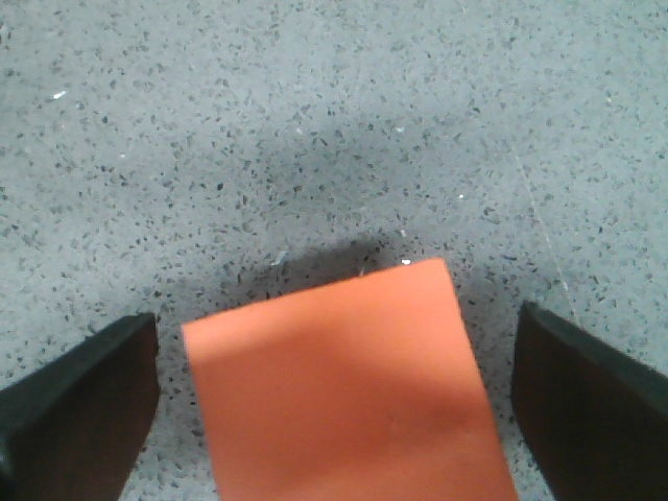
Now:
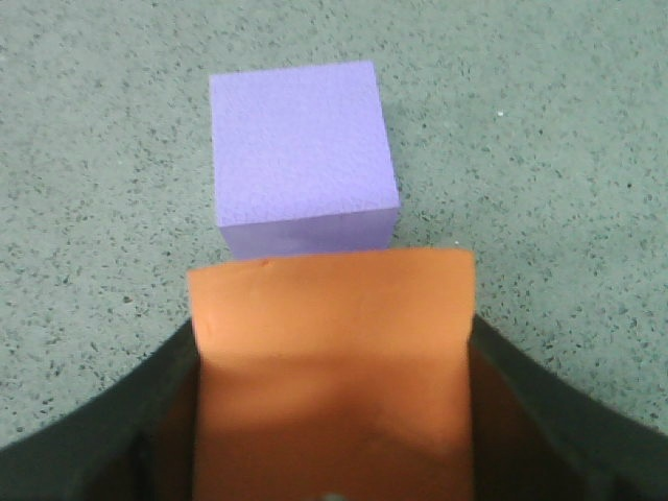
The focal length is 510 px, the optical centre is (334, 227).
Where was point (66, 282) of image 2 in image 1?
out of view
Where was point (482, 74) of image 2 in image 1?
[32, 38]
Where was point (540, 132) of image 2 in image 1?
[106, 119]
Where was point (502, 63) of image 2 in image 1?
[63, 19]
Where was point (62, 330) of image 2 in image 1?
out of view
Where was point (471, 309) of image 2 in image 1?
moved
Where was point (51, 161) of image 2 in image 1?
out of view
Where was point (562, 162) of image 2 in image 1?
[133, 161]
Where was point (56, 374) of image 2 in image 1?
out of view
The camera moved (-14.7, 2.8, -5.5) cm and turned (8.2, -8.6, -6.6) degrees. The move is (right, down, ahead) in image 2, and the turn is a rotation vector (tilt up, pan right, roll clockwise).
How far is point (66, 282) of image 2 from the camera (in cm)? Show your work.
In image 1: out of view, so can't triangulate
Depth ≈ 21.9 cm
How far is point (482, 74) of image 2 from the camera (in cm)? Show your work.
In image 1: (32, 38)
Lens distortion: small
Corrected for the turn = (32, 38) rotated by (-8.2, 8.6, 6.6) degrees = (154, 102)
Parallax in x = 154 − 482 = -328 px
Pixels from centre = 154 − 334 = -180 px
Depth = (focal length × move right − pixels from centre × move ahead) ÷ parallax = (510 × (-14.7) − (-180) × (-5.5)) ÷ (-328) = (-7497 − 990) ÷ (-328) = -8487 ÷ (-328) = 25.9 cm
